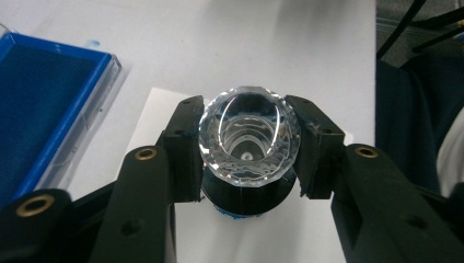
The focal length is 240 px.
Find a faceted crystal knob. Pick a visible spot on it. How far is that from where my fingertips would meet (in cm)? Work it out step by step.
Where the fingertips would meet: at (242, 121), depth ≈ 10.8 cm
Faceted crystal knob: at (248, 139), depth ≈ 9.7 cm
Ahead = object depth − fingertip depth = 9.7 − 10.8 = -1.1 cm
Right of the fingertips ≈ 0.2 cm
Down from the fingertips ≈ 0.8 cm
Straight-line distance = √(ahead² + right² + down²) = √((-1.1)² + 0.2² + 0.8²) = 1.4 cm
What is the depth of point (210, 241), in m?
0.136
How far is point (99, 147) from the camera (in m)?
0.158
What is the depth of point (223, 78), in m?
0.182
